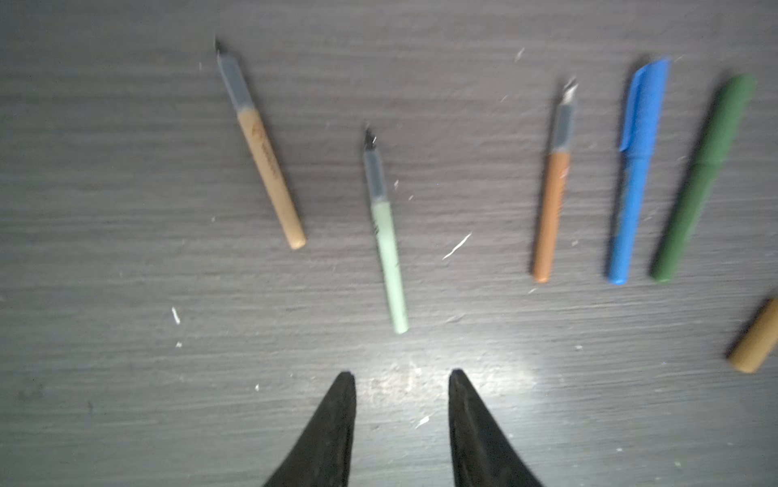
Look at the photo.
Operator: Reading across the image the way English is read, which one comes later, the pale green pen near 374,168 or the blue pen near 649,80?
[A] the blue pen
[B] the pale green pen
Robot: A
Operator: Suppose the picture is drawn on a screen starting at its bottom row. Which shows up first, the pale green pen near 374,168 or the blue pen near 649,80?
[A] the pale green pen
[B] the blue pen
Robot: A
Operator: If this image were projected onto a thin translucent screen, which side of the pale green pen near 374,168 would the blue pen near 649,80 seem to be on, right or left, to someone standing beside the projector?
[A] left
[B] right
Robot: B
